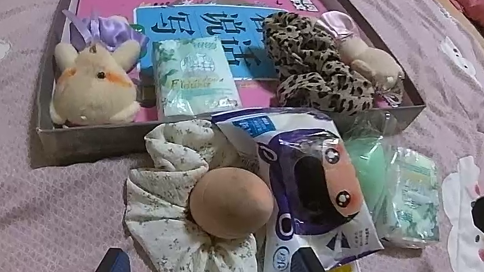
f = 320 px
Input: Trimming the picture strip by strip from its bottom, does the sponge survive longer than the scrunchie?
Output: yes
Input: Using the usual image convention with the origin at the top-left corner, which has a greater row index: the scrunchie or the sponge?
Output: the scrunchie
